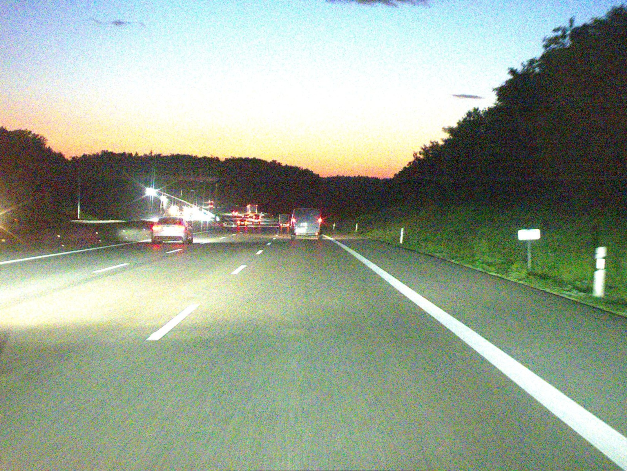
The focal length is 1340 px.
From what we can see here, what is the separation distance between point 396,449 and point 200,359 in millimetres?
5457

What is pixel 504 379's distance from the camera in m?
12.7

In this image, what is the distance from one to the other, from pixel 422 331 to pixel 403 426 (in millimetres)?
8035

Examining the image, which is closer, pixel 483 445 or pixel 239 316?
pixel 483 445

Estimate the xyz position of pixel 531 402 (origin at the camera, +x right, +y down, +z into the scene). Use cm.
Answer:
(182, 138, 1120)

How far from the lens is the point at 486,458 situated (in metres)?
8.52

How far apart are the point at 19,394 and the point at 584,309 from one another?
44.0ft

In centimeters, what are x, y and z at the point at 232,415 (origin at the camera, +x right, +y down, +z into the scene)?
(-61, 135, 1015)

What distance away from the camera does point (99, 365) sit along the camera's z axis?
13399 millimetres

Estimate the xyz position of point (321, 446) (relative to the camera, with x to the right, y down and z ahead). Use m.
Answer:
(0.05, 1.38, 8.85)

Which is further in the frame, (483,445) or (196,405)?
(196,405)

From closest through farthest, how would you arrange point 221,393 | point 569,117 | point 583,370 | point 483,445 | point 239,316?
point 483,445
point 221,393
point 583,370
point 239,316
point 569,117

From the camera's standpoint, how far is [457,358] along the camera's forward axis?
14.6 m

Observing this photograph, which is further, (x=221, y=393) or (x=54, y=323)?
(x=54, y=323)

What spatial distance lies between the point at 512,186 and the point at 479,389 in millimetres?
61375

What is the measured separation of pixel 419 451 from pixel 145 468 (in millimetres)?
1838

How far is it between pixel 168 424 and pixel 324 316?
10154mm

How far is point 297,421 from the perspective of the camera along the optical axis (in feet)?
32.6

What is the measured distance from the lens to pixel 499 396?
11427mm

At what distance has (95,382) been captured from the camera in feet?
39.5

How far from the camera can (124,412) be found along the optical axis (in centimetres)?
1029

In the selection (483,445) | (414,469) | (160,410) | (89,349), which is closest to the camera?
(414,469)

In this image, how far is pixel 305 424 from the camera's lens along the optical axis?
9.84m
